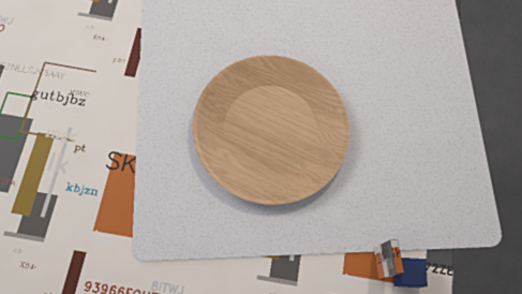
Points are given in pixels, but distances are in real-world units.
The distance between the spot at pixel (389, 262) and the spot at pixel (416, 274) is 5.1 cm.
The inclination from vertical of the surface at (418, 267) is 90 degrees.
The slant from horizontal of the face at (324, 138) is 18 degrees.
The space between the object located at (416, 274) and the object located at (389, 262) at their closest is 1.0 cm.
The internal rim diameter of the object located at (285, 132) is 20.5 cm.
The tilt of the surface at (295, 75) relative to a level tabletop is 19 degrees.
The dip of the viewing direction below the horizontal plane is 73 degrees.
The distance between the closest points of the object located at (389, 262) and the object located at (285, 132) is 9.8 cm.
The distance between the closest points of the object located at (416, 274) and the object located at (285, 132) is 12.5 cm.
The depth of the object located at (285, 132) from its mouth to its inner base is 1.3 cm.
